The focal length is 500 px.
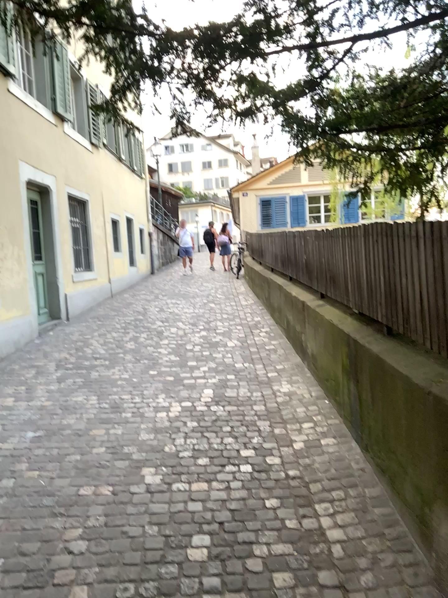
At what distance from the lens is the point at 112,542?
2365mm

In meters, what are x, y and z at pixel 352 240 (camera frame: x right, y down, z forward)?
(0.85, -0.38, 3.32)

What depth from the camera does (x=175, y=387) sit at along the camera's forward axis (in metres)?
4.60

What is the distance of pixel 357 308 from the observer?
3.49m

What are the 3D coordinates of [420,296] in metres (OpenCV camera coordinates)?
(0.90, 0.00, 2.30)

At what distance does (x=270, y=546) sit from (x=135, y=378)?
2854 millimetres

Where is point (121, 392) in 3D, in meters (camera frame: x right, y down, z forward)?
(-0.94, 0.86, 4.51)

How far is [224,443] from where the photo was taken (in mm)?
3414

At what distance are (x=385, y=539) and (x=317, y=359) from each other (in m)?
2.22

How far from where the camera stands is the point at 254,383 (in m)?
4.64

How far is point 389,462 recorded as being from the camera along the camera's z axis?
8.28 feet

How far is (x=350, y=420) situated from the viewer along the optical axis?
11.2 feet

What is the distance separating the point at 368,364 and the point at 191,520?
4.16 feet

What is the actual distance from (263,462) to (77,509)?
1137 millimetres

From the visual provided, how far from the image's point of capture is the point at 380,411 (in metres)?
2.63

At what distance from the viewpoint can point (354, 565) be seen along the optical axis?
7.09 ft

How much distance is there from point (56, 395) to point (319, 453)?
2.48 m

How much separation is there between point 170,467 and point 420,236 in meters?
1.99
